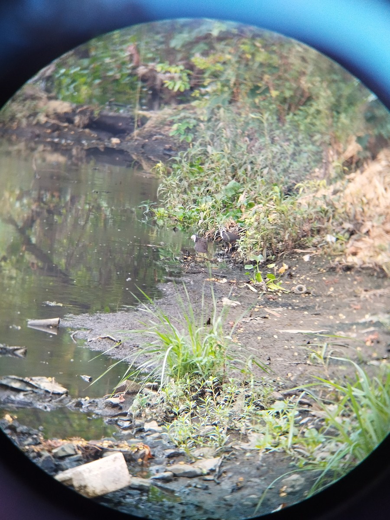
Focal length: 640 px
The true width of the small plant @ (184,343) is 62.5 cm.
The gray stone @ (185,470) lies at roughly 372.4 cm from the camera.
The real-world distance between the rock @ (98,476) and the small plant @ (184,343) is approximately 92.5 cm.
